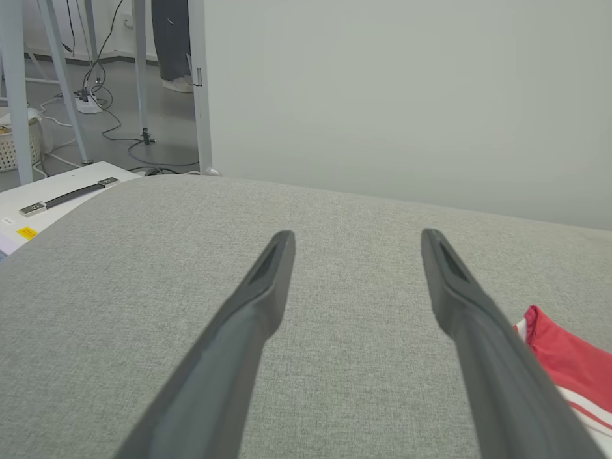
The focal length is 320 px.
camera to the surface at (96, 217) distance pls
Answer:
354 millimeters
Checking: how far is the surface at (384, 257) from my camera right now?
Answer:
314 millimeters
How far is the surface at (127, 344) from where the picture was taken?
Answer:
225 millimeters
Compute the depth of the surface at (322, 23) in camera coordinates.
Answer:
514 millimeters
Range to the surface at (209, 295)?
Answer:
262 millimeters
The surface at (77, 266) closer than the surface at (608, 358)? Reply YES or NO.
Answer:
NO
